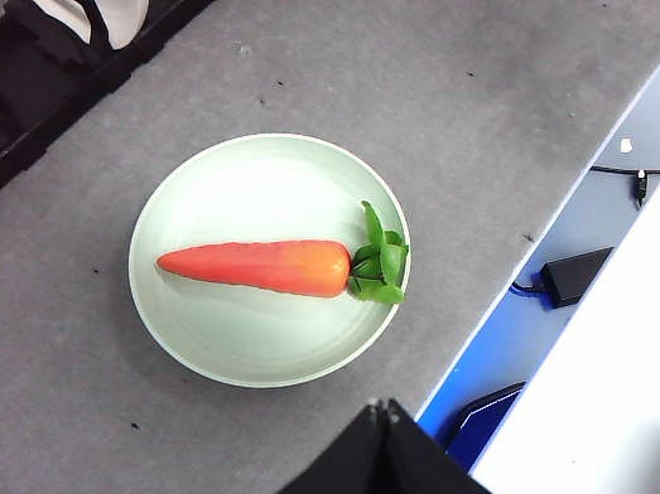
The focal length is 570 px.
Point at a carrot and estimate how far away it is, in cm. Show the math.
Location: (313, 267)
Edges: (161, 256), (348, 270)
Apparent span = √((348 - 161)² + (270 - 256)²) = 188 px
Real span ≈ 13.5 cm
Distance = focal length · real span / apparent span = 570 · 13.5 / 188 = 40.9 cm
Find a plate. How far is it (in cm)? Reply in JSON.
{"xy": [260, 188], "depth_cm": 45.5}
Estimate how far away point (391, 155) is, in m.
0.479
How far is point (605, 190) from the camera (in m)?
1.391
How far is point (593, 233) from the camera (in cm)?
135.4
